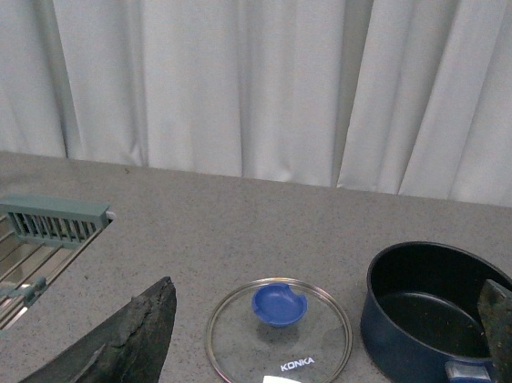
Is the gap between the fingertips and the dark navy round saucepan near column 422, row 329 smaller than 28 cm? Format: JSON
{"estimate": false}
